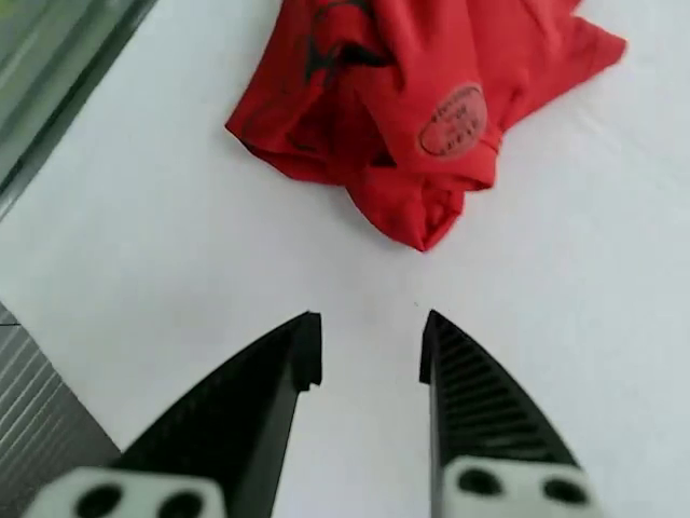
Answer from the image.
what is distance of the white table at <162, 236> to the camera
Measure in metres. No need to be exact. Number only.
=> 0.29
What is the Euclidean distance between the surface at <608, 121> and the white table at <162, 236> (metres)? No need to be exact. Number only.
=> 0.25
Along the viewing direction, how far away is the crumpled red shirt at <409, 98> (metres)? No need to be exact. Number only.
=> 0.18
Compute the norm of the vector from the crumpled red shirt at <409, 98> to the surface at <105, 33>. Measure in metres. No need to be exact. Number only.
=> 0.25
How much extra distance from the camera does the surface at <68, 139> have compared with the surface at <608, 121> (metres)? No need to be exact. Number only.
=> 0.08
